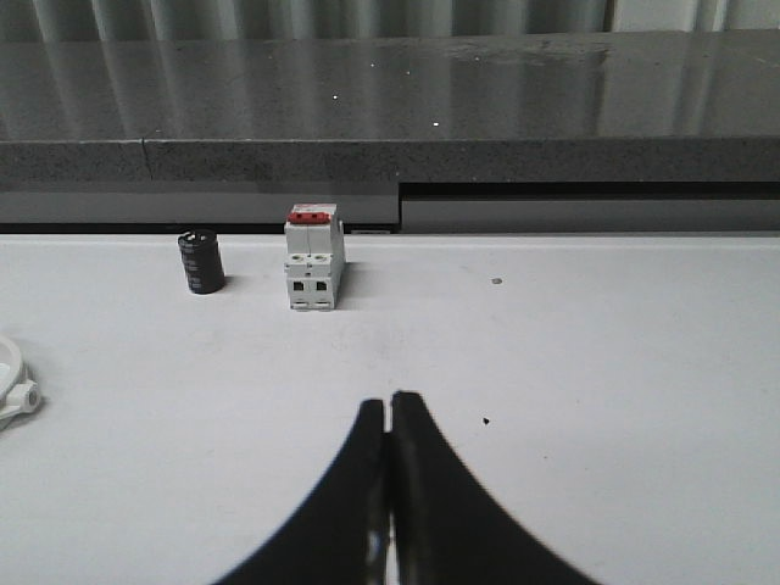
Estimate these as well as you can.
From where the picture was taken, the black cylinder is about 47.7 cm away.
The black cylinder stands 4.6 cm high.
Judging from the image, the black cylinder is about 5.3 cm long.
